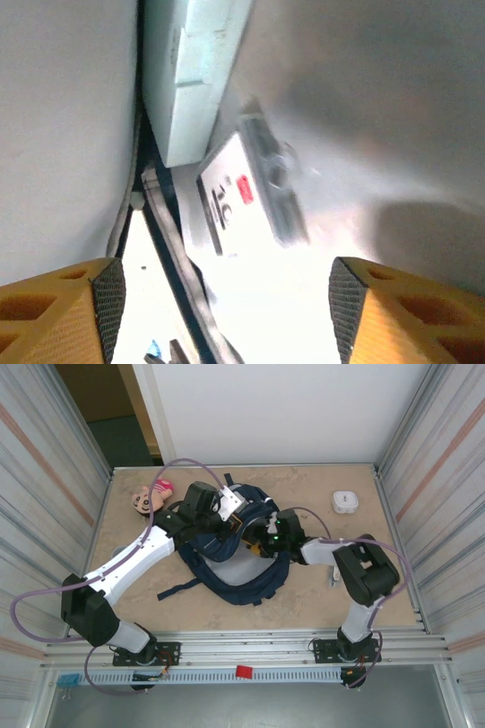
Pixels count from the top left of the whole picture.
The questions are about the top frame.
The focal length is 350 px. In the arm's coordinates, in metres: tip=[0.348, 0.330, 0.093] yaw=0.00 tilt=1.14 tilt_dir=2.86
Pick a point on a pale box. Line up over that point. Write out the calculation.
Pale box: at (199, 50)
Going straight down, the gripper lands at: (335, 244)
Offset right in the picture ≈ -0.061 m
Offset up in the picture ≈ 0.061 m
Picture right, in the arm's axes = (cos(yaw), sin(yaw)) = (cos(0.00), sin(0.00)) = (1.000, 0.000)
Picture up, in the arm's axes = (-sin(yaw), cos(yaw)) = (0.000, 1.000)
Move = offset right × picture right + offset up × picture up = -0.061 × (1.000, 0.000) + 0.061 × (0.000, 1.000) = (-0.061, 0.061) m
Goal = tip + move = (0.348, 0.330) + (-0.061, 0.061) = (0.287, 0.391) m
Distance to move = √((-0.061)² + 0.061²) = 0.086 m
Lined up to begin with (within 0.02 m)? 0.086 ≥ 0.02, so no
